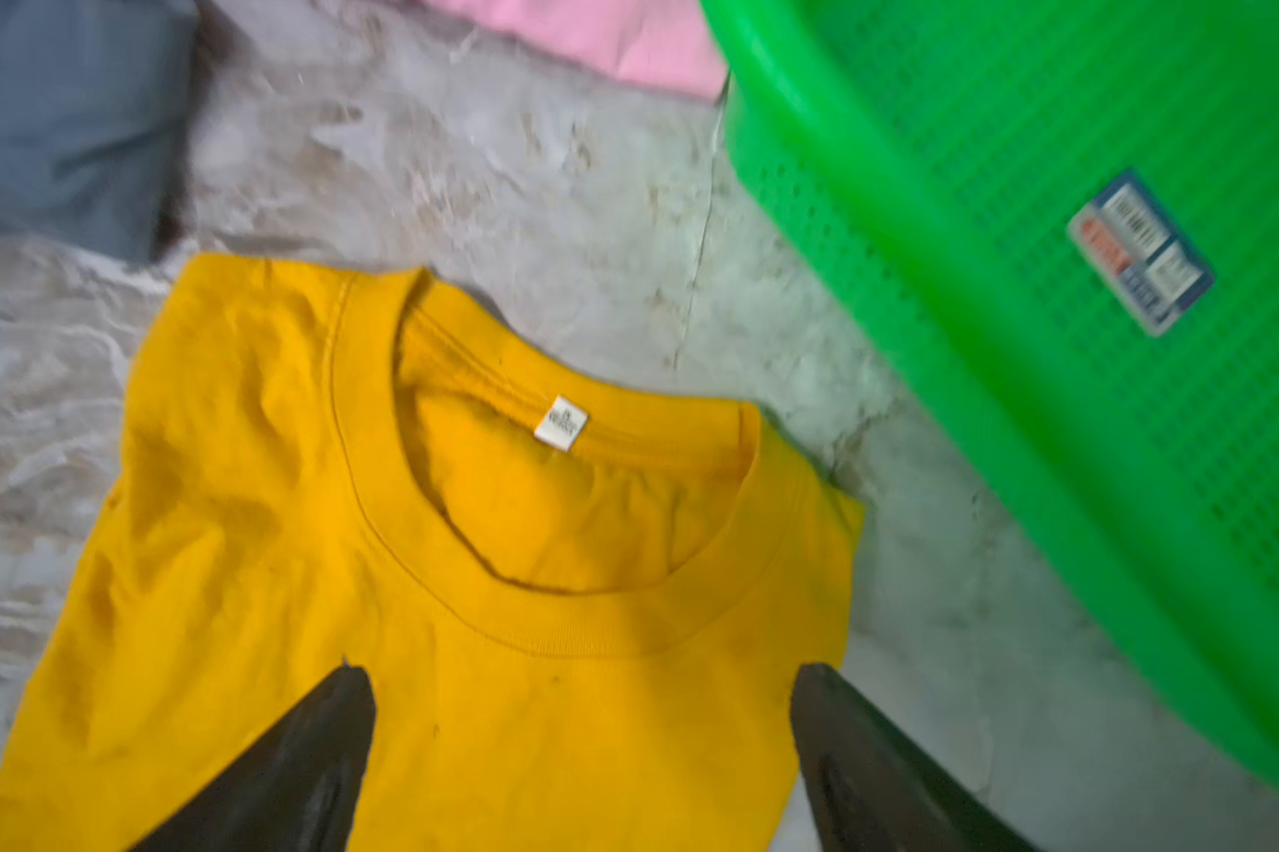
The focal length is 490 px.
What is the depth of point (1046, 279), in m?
0.192
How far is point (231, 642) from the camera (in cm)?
17.4
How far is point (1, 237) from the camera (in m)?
0.188
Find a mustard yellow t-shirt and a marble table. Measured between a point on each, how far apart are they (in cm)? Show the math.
Mustard yellow t-shirt: pixel (426, 580), depth ≈ 18.1 cm
Marble table: pixel (501, 161), depth ≈ 19.3 cm
Difference across the image ≈ 15.1 cm
Depth difference = 19.3 − 18.1 = 1.2 cm
Total distance = √(difference across the image² + depth difference²) = √(15.1² + 1.2²) = 15.1 cm
